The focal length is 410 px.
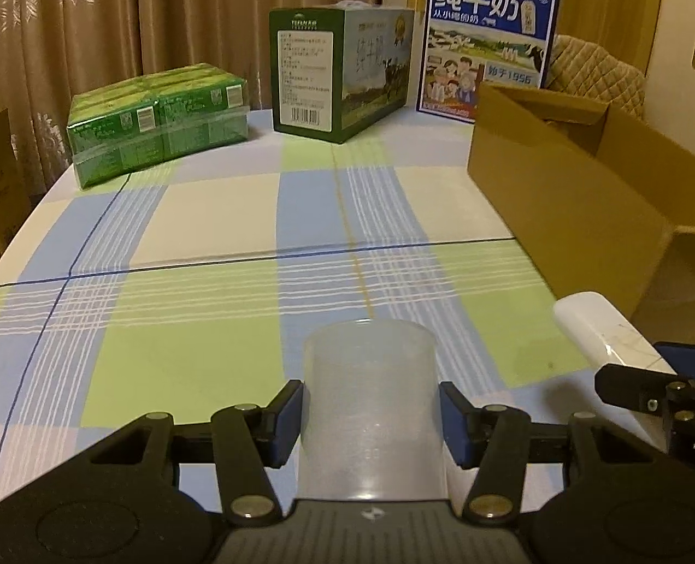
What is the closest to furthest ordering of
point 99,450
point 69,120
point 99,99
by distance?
point 99,450 < point 69,120 < point 99,99

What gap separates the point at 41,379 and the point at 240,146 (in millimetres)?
431

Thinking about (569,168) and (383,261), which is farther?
(383,261)

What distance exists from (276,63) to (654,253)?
0.543 meters

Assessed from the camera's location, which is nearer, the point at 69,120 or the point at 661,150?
the point at 661,150

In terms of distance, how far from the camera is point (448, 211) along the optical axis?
438 mm

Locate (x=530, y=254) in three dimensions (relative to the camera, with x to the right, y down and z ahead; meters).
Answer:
(0.178, -0.028, 0.372)

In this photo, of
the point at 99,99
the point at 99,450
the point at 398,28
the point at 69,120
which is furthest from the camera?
the point at 398,28

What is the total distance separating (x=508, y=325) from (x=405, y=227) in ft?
0.506

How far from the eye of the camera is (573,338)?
181 mm

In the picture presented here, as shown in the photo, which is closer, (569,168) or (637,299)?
(637,299)

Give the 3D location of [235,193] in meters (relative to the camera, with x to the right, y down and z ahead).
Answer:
(-0.132, -0.104, 0.459)

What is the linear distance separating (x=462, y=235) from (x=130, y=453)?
375 mm

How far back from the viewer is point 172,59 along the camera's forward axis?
4.021ft

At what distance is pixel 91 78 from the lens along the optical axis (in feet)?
3.905

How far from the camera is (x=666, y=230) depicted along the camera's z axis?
0.188 metres

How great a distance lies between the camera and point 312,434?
0.425 feet

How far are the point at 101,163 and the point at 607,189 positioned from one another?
1.881 ft

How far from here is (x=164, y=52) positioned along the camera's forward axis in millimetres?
1178

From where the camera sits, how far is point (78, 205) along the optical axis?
1.452 ft

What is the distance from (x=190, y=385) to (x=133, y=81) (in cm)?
58.6

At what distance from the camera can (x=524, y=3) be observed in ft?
1.645

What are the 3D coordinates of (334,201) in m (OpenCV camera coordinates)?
(-0.015, -0.089, 0.447)
